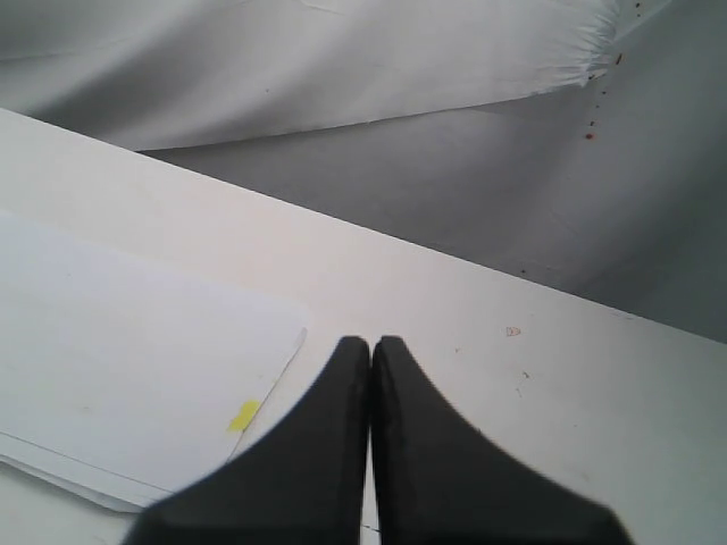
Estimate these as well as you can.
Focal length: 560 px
- fingertips to the paper seen at (132, 358), forward component along the approach axis only in mm? Roughly is fine. Reply in plain English.
- 248 mm ahead.
- The paper seen at (132, 358), left or right of the fingertips, and how much in mm? Roughly is fine. Reply in plain English.
- Probably 161 mm left.
